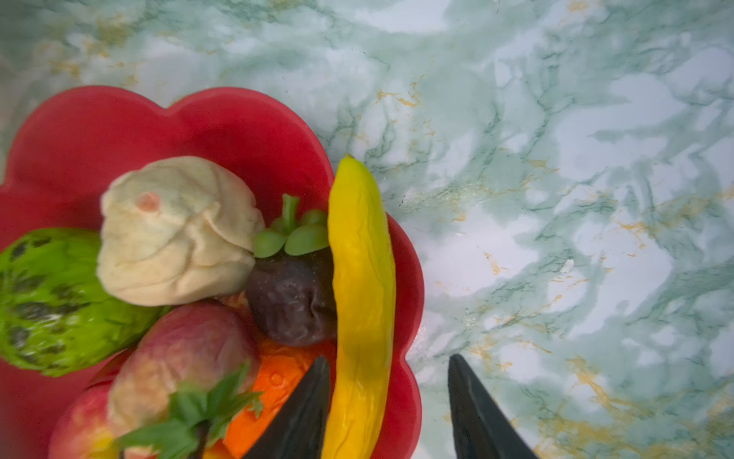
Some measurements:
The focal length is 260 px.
The surface at (650, 91): more than 0.08 meters from the lens or not?
Yes
Quick sanity check: the surface at (666, 294) more than 0.43 meters out from the camera?
No
the camera and the surface at (164, 437) less than 0.057 meters apart?
No
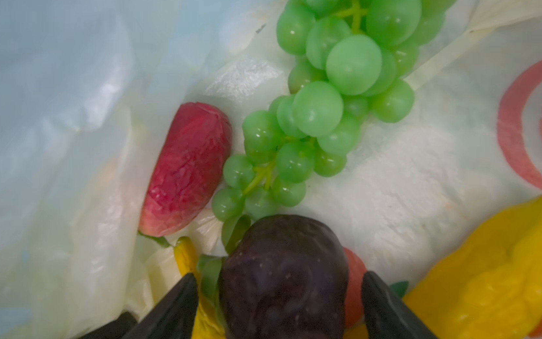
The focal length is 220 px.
The surface at (273, 73): more than 0.07 meters from the lens or not?
Yes
Quick sanity check: the surface at (523, 11) more than 0.06 meters out from the camera?
Yes
the camera and the surface at (491, 299) less than 0.2 meters apart?
Yes
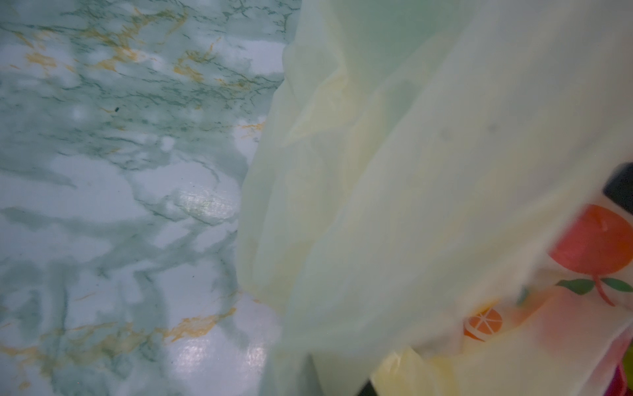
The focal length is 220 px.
The surface at (250, 107): more than 0.2 meters from the lens or not?
No
Quick sanity check: the surface at (291, 14) more than 0.4 meters out from the camera?
No
the camera and the surface at (167, 115) less than 0.3 meters apart?
Yes
